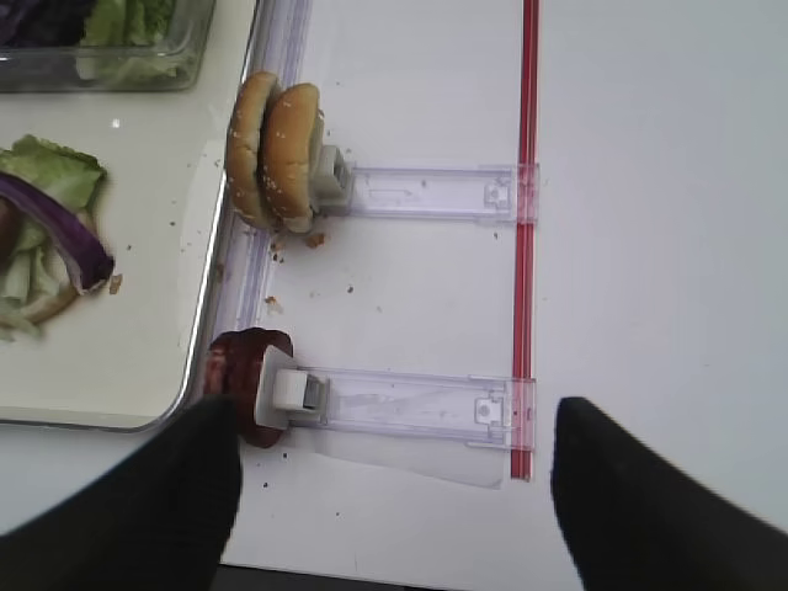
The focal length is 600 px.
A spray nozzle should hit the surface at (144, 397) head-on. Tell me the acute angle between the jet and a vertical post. 1 deg
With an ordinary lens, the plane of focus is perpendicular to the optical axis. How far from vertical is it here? 72 deg
